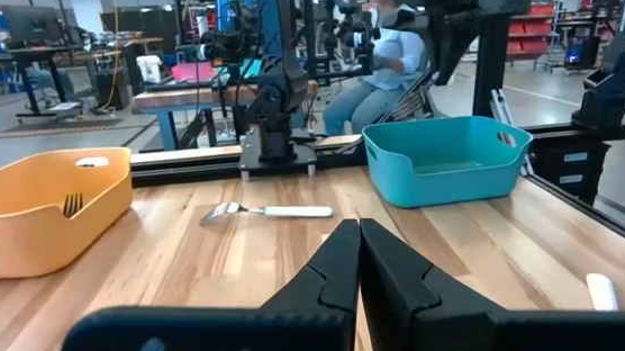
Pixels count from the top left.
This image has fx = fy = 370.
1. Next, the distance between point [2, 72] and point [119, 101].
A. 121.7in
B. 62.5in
B
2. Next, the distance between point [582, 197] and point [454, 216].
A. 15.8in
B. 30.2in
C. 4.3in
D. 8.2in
A
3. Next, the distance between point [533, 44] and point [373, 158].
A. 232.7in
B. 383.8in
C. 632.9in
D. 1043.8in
A
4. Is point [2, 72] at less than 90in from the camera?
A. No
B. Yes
A
